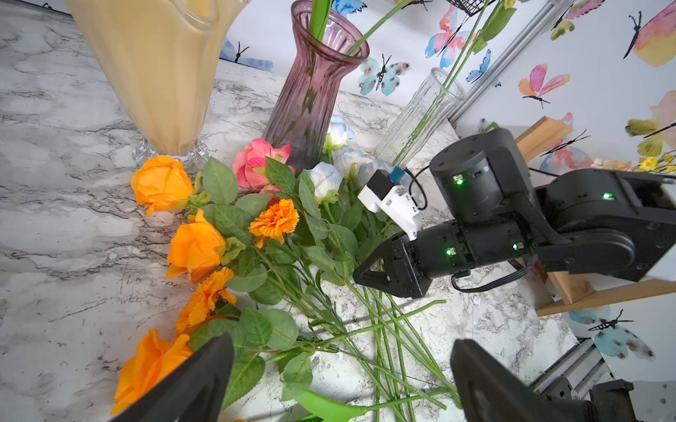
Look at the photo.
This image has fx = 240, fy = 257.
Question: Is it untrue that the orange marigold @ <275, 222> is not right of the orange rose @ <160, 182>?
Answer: Yes

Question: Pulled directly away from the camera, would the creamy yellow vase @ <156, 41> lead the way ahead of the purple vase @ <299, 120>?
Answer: No

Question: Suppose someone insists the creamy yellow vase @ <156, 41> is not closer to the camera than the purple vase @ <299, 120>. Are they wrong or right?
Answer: Wrong

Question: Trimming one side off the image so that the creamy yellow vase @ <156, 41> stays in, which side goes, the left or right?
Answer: Right

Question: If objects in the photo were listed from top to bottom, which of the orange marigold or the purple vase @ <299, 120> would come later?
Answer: The orange marigold

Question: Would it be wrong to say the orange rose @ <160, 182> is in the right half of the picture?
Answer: Yes

